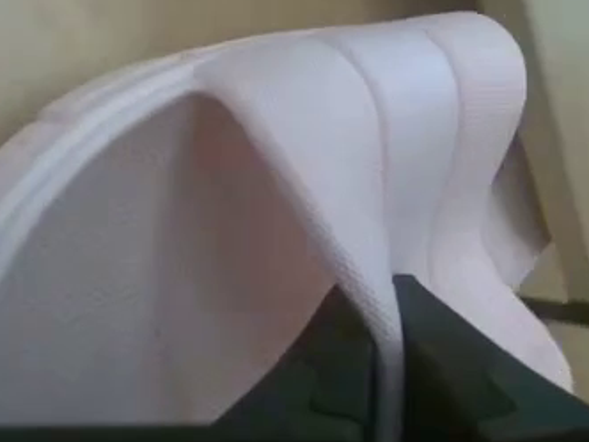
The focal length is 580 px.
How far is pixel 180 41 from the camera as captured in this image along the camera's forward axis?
0.127 m

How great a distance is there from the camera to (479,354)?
7.0 centimetres

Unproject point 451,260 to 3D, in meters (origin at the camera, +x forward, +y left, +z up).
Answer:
(0.138, -0.038, -0.009)

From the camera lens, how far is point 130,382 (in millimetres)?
112

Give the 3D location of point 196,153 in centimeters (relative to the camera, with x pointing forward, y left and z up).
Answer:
(10.8, 1.8, 1.2)

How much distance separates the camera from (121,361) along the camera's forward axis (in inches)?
4.30

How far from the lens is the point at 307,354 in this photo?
0.233ft

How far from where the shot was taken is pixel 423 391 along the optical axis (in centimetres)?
7.5

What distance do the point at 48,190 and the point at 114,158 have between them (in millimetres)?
15

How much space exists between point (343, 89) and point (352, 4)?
2.84 inches

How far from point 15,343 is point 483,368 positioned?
6.7 centimetres

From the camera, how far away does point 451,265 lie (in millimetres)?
138

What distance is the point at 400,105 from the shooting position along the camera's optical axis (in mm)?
109

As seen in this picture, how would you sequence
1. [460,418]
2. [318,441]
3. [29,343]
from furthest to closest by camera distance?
[29,343] → [460,418] → [318,441]

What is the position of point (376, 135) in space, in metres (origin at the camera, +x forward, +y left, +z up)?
(0.105, -0.015, 0.016)

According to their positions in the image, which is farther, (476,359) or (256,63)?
(256,63)

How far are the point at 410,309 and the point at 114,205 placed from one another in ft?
0.172

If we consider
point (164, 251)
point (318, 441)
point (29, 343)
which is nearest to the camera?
point (318, 441)

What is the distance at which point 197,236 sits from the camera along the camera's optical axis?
0.380 ft

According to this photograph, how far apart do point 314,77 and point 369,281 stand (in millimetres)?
38
